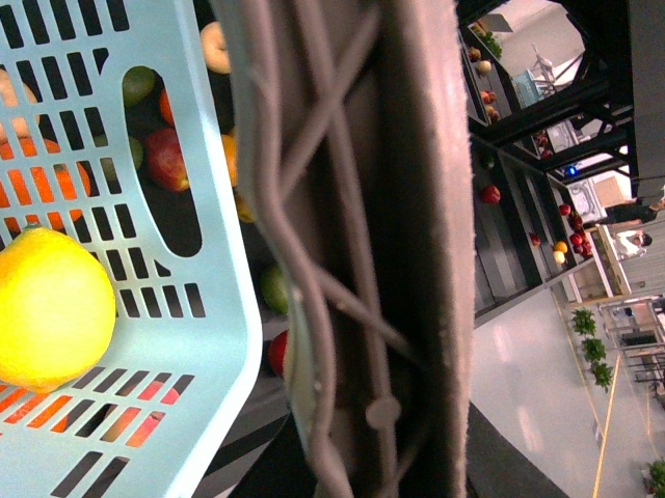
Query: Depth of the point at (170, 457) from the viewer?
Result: That's 18 cm.
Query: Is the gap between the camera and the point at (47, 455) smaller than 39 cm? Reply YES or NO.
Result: YES
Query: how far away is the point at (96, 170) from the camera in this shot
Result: Close to 23 cm.
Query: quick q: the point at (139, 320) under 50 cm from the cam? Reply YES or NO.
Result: YES
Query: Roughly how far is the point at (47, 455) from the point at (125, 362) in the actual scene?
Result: roughly 6 cm
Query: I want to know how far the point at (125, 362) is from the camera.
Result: Its depth is about 24 cm.
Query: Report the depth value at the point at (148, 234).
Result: I'd estimate 25 cm.
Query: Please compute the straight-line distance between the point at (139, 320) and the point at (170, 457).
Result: About 10 cm, straight-line.
